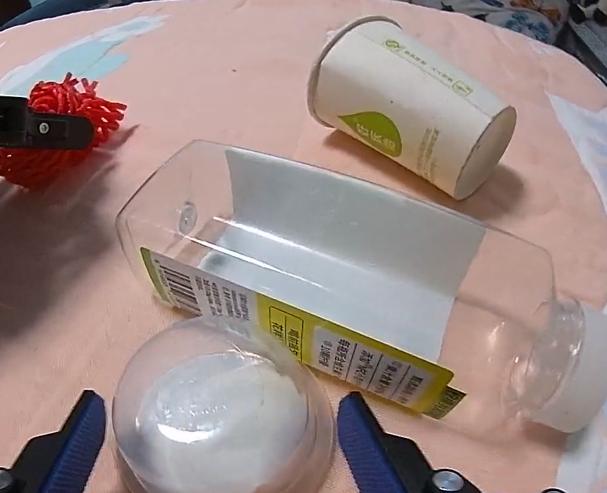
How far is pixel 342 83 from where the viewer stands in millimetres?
180

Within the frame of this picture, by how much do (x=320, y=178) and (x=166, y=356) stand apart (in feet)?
0.259

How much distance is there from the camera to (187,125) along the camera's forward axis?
23.7cm

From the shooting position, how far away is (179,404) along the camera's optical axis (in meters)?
0.102

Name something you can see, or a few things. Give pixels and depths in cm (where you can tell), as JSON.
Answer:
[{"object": "clear plastic dome lid", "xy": [225, 435]}, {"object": "paper cup", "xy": [411, 123], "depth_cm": 16.8}, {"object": "clear bottle", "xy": [324, 276]}, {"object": "net", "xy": [38, 168]}]

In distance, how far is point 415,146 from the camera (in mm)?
172

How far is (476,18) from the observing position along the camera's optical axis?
1.267 metres

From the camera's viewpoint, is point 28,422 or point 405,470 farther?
point 28,422

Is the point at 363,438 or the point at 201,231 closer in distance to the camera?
the point at 363,438

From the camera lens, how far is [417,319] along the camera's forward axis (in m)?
0.147

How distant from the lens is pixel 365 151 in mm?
214

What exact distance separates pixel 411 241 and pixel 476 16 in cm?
155.5

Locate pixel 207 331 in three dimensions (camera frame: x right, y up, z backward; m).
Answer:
(-0.029, -0.026, -0.121)

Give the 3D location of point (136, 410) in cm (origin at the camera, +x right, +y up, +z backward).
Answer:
(-4.6, -4.6, -10.2)

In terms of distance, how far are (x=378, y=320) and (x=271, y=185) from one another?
64 mm

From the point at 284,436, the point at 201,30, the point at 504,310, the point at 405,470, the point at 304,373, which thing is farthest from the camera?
the point at 201,30

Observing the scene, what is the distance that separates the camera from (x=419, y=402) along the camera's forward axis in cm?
11.2

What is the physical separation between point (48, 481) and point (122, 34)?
0.473 meters
